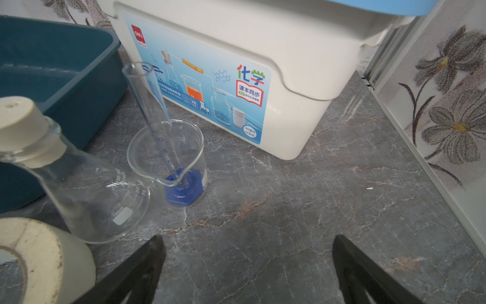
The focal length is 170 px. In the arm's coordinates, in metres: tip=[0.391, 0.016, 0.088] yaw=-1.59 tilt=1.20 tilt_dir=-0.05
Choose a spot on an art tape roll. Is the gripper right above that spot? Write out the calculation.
Art tape roll: at (56, 262)
Spot straight below the gripper: (242, 270)
Gap right in the picture ≈ -0.135 m
Gap up in the picture ≈ -0.002 m
Picture right, in the arm's axes = (cos(yaw), sin(yaw)) = (cos(-1.59), sin(-1.59)) = (-0.019, -1.000)
Picture up, in the arm's axes = (-sin(yaw), cos(yaw)) = (1.000, -0.019)
Move = gap right × picture right + gap up × picture up = -0.135 × (-0.019, -1.000) + (-0.002) × (1.000, -0.019) = (0.001, 0.135) m
Target = tip + move = (0.391, 0.016) + (0.001, 0.135) = (0.392, 0.151) m
Length of the move = √(0.001² + 0.135²) = 0.135 m
Lined up (within 0.02 m)? 0.135 ≥ 0.02, so no
